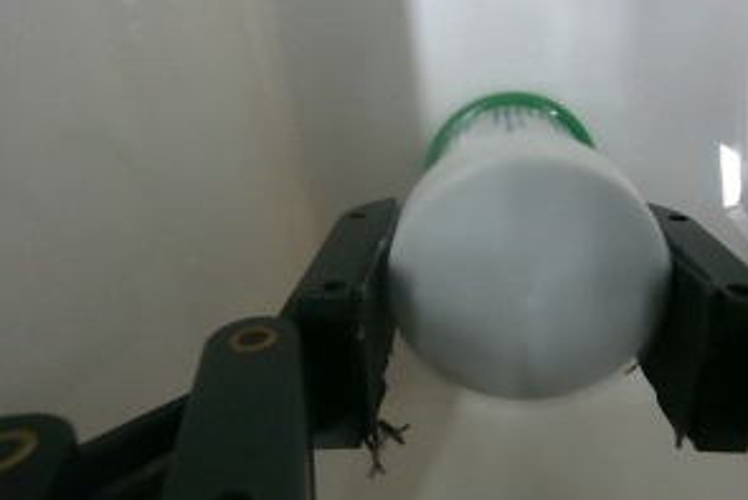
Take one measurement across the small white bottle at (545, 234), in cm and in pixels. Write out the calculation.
Physical size ≈ 3.9 cm
Opposite edges: (413, 347), (620, 171)
Size in pixels = √((620 - 413)² + (347 - 171)²) = 272 px
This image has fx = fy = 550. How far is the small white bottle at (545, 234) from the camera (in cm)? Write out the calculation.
Distance from the camera = focal length · physical size / size in pixels = 550 · 3.9 / 272 = 7.9 cm
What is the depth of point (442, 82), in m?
0.127
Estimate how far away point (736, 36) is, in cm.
12.0
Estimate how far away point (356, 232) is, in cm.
9.1
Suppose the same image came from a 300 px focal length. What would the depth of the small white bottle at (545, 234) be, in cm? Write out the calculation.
Distance from the camera = focal length · physical size / size in pixels = 300 · 3.9 / 272 = 4.3 cm
